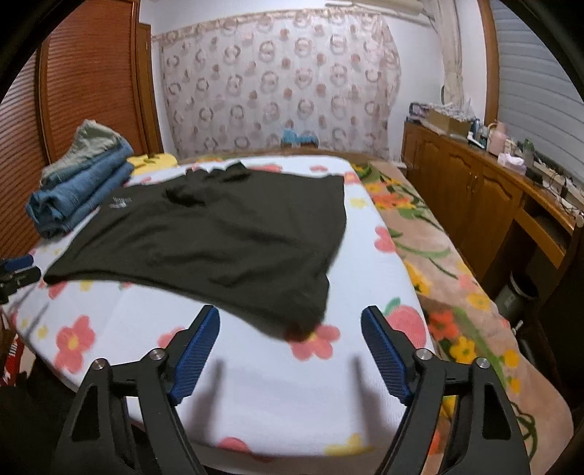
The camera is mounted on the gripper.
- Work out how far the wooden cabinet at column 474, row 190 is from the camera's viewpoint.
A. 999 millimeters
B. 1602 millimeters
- A
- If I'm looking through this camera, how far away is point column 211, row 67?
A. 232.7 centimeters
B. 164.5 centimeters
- B
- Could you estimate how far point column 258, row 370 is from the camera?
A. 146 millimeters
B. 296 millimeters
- A
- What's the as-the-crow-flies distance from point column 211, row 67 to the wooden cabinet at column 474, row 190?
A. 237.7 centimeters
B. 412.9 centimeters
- A
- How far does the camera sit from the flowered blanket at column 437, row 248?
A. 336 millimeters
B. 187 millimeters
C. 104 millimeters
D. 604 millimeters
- D
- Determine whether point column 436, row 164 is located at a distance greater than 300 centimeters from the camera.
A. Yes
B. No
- B
